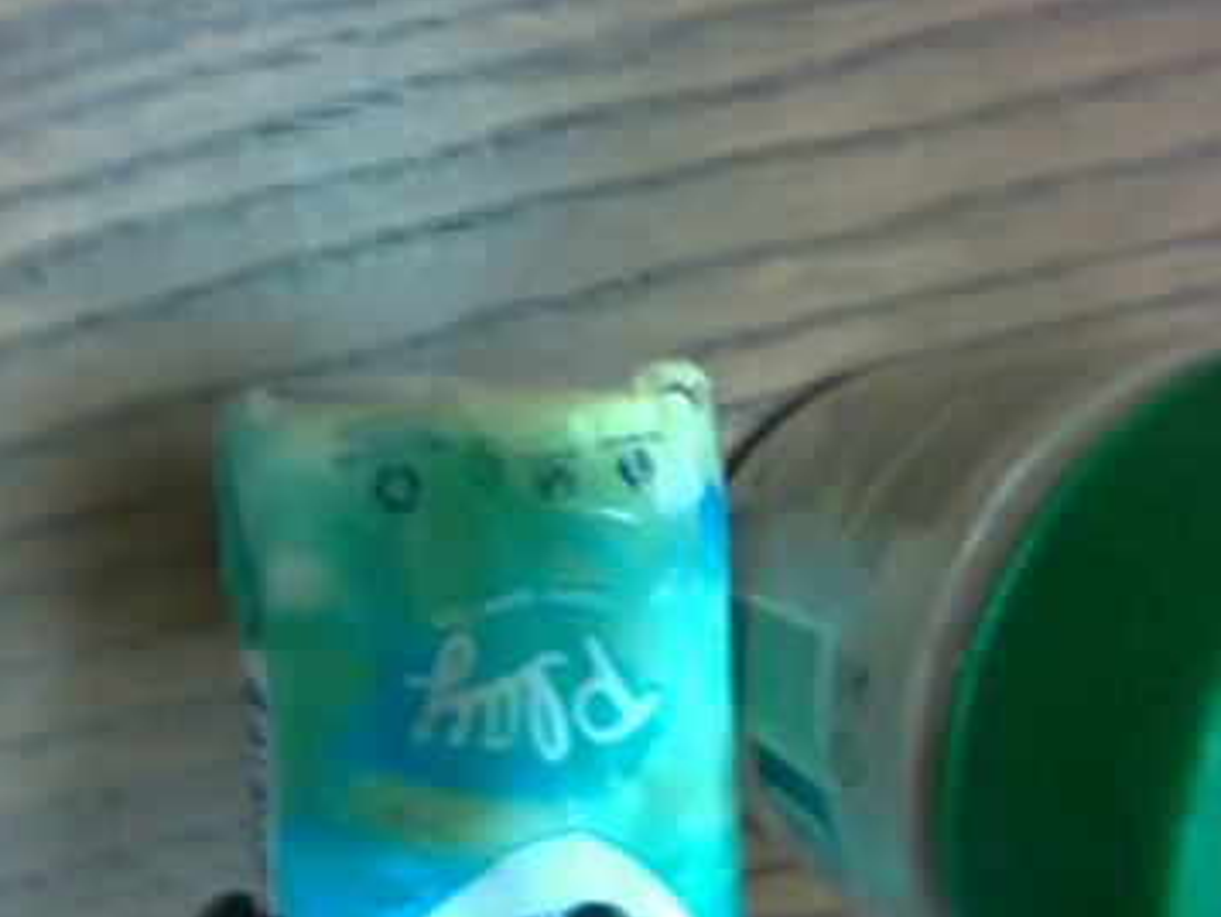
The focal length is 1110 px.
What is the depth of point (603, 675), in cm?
10.7
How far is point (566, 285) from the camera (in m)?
0.136
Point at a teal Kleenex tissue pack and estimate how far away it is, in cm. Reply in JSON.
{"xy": [470, 525], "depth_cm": 10.3}
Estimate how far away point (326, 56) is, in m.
0.130
